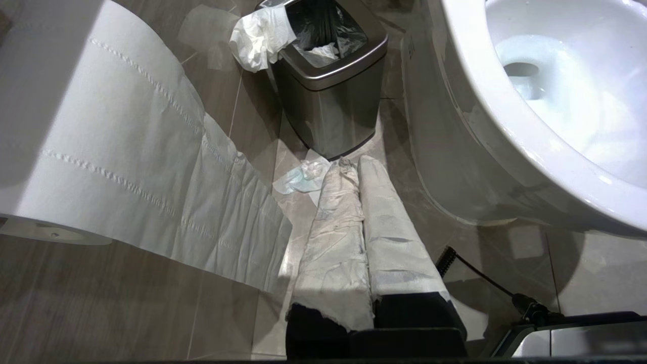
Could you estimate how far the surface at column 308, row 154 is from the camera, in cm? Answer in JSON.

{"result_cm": 82.5}

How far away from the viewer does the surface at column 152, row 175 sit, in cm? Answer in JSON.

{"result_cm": 16.0}

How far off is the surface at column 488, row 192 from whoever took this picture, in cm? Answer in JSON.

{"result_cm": 48.1}

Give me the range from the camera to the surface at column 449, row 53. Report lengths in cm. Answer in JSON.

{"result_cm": 39.1}

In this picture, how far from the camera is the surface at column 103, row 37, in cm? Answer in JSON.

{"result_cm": 13.6}

